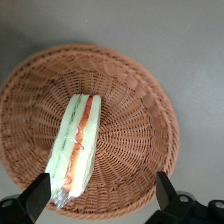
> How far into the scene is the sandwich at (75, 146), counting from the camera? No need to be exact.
25 centimeters.
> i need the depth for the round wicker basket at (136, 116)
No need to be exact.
Approximately 30 centimeters.
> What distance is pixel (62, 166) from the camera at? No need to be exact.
Approximately 24 centimeters.
